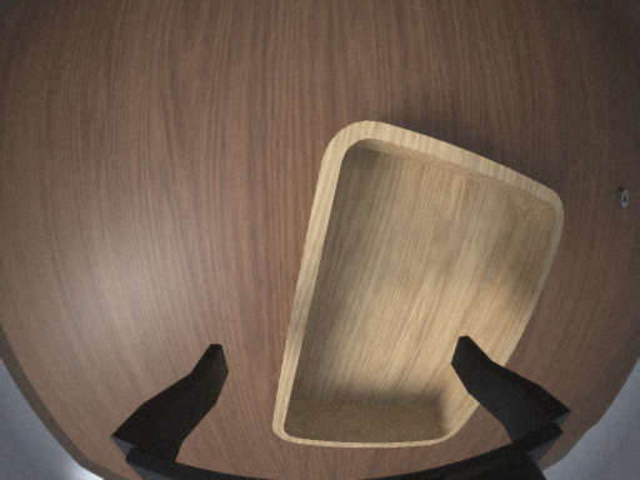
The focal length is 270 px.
the spot at pixel (458, 323) depth (from camera): 15.4 cm
the spot at pixel (439, 41) depth from viewpoint: 11.2 cm
estimated depth of the tray seen at (408, 286): 14.6 cm
farther target (the spot at pixel (174, 89), the spot at pixel (484, 331)): the spot at pixel (484, 331)
